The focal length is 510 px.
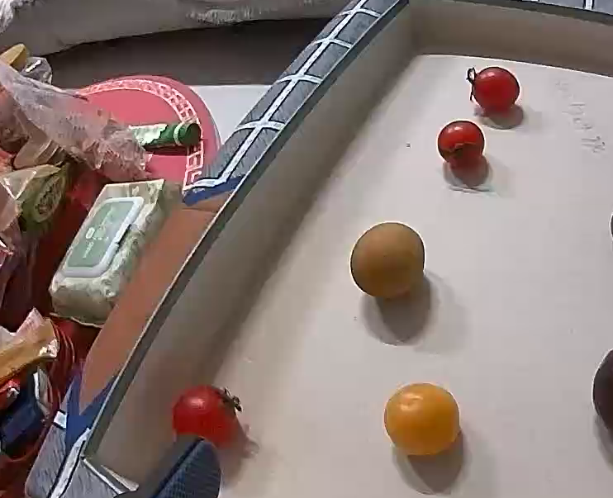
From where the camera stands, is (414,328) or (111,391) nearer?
(111,391)

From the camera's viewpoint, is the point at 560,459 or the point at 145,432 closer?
the point at 560,459

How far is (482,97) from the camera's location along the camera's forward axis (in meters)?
0.23

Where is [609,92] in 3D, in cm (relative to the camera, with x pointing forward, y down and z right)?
(22.4, -8.6, 15.3)

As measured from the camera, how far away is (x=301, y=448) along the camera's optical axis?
15.7cm

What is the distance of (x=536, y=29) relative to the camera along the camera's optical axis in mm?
247

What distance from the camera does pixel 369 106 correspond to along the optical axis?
0.842 feet

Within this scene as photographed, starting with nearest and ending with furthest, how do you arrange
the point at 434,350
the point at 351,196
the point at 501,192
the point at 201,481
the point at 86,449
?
the point at 201,481
the point at 86,449
the point at 434,350
the point at 501,192
the point at 351,196

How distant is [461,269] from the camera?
0.18 meters

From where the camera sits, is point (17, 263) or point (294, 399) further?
point (17, 263)

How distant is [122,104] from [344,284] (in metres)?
0.72

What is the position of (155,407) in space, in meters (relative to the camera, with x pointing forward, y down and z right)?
(0.166, 0.053, -0.054)

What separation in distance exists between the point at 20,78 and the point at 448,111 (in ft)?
1.72

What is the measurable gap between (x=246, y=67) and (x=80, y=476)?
137.5 cm

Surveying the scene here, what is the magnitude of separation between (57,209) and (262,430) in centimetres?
45.8

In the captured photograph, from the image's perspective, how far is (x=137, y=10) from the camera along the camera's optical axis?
1.44 metres

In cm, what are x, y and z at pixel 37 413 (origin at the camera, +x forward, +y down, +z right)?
(37.4, 12.8, -23.5)

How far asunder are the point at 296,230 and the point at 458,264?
0.232 ft

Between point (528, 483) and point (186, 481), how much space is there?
0.324 ft

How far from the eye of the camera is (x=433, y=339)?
0.17 meters

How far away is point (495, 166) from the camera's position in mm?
210

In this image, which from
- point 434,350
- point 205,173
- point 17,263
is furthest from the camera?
point 17,263

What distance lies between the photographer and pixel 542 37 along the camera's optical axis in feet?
0.81
